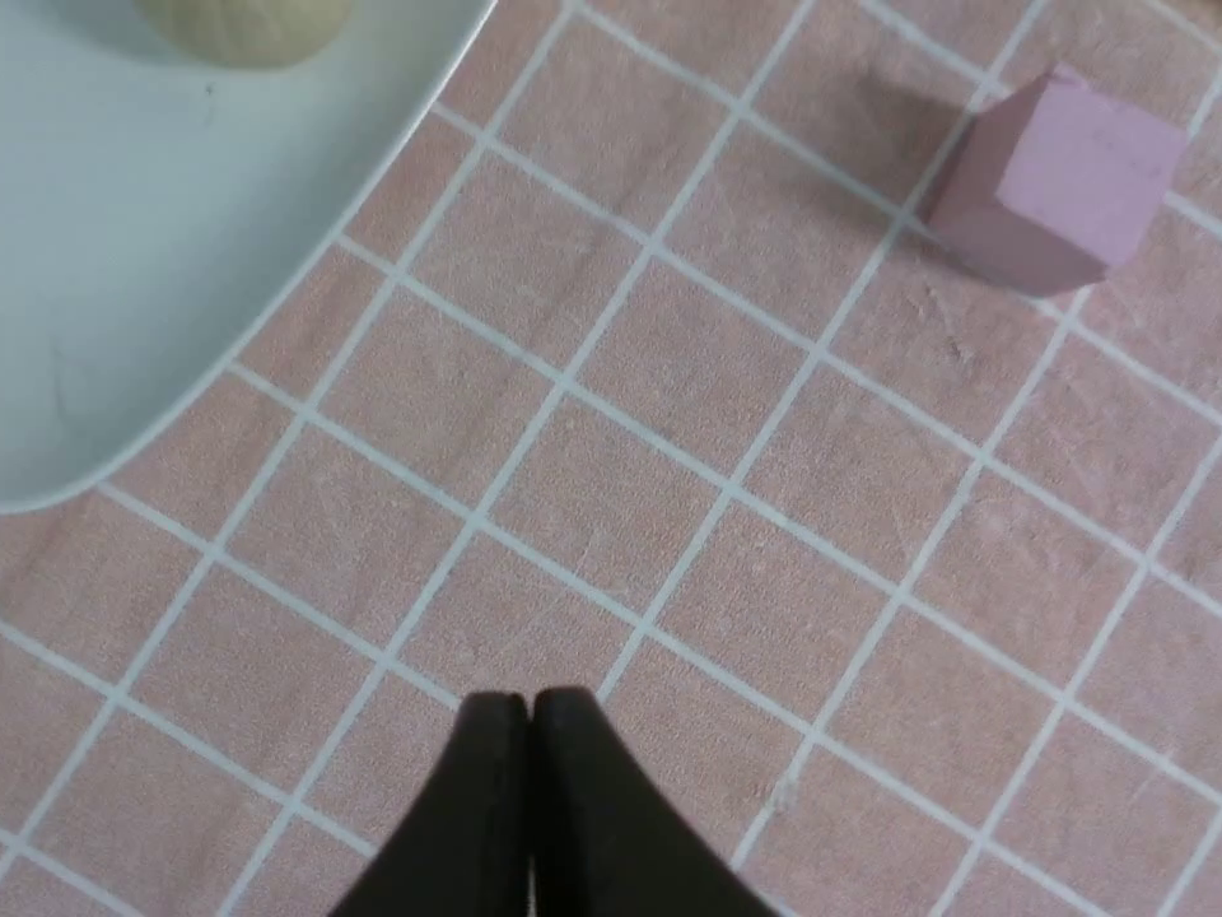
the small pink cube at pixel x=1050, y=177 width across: 5.0 cm
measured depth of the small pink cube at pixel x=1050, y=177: 25.5 cm
